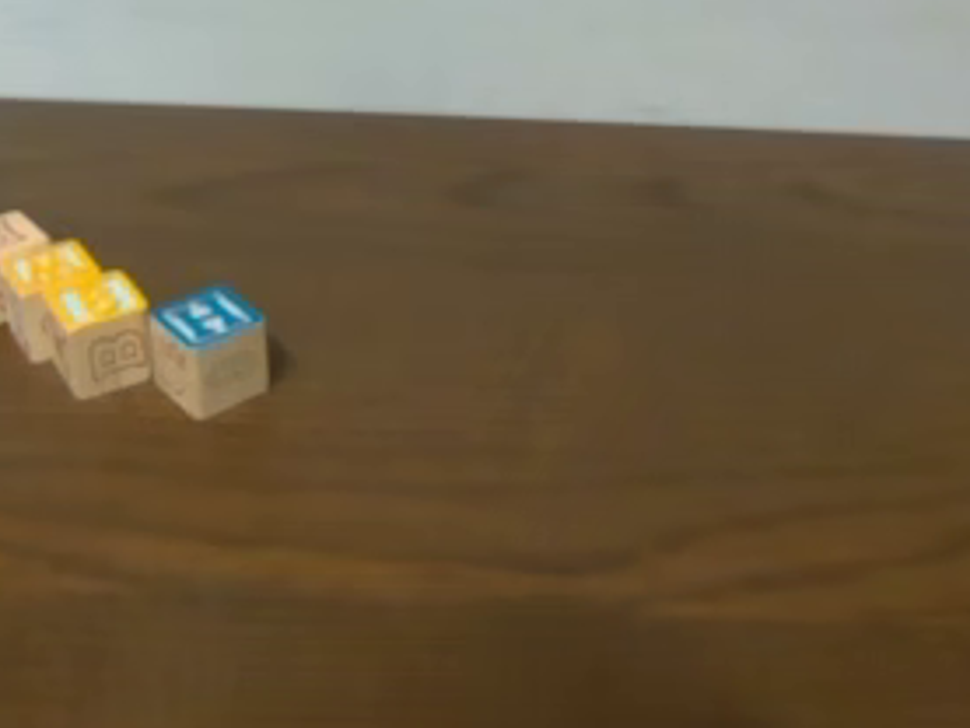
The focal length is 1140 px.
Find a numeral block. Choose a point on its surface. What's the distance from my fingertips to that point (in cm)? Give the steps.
Where the fingertips would meet: at (453, 692), depth ≈ 9.5 cm
Numeral block: at (211, 337), depth ≈ 37.4 cm
Forward = object depth - fingertip depth = 37.4 - 9.5 = 27.9 cm
Right of the fingertips ≈ -8.0 cm
Down from the fingertips ≈ -1.4 cm
Distance = sqrt(forward^2 + right^2 + down^2) = sqrt(27.9^2 + (-8.0)^2 + (-1.4)^2) = 29.1 cm
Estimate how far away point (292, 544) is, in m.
0.34
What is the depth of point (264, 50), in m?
0.59
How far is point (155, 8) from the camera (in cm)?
58.1
